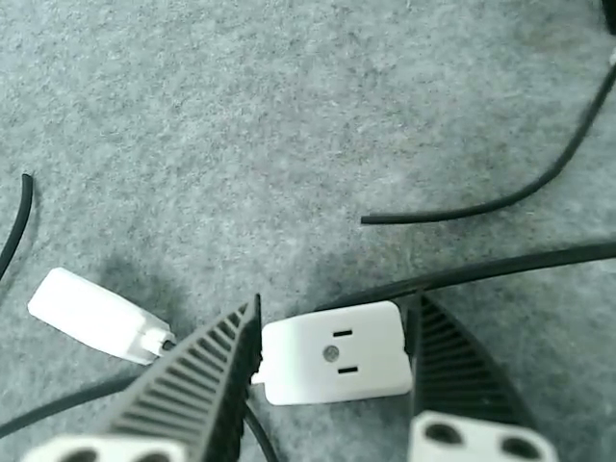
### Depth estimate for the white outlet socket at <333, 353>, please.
approximately 144 mm

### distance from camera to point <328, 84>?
approximately 212 mm

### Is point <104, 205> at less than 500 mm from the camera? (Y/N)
Y

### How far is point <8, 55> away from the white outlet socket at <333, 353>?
approximately 300 mm

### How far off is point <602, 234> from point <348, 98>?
approximately 118 mm

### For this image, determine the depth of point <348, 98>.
approximately 206 mm

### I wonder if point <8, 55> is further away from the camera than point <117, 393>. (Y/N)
Y

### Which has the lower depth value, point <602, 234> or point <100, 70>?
point <602, 234>

